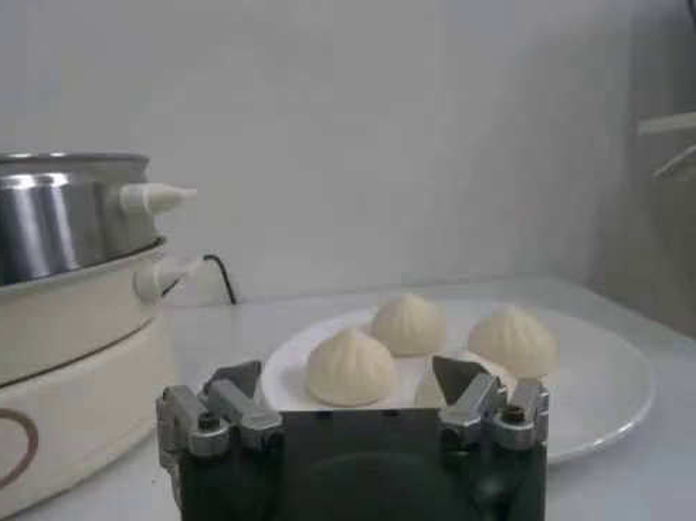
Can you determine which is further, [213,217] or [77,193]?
[213,217]

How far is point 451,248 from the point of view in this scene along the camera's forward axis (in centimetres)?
75.7

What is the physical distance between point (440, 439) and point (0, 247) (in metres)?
0.27

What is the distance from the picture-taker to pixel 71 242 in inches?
11.59

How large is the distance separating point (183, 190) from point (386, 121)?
418 mm

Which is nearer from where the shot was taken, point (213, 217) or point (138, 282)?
point (138, 282)

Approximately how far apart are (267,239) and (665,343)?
532 millimetres

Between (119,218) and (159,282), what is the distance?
5.7 centimetres

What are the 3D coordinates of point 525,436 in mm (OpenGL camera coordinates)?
(55, -55, -145)

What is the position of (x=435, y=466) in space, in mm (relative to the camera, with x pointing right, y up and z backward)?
(26, -60, -136)

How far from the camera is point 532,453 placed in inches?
5.63

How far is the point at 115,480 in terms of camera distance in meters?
0.32

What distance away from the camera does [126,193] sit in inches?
12.98

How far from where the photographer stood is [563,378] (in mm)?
398

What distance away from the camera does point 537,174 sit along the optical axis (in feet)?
2.45

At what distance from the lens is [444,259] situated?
0.76 meters

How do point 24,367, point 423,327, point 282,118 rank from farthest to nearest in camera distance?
point 282,118 > point 423,327 > point 24,367

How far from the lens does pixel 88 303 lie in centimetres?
30.7

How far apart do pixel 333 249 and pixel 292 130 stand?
193 millimetres

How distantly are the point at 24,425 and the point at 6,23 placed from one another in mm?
641

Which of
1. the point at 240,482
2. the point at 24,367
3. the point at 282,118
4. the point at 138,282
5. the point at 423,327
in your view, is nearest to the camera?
the point at 240,482

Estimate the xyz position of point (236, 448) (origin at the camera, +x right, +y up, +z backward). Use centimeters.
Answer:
(-3.5, -5.9, -14.5)

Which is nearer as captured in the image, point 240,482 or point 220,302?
point 240,482
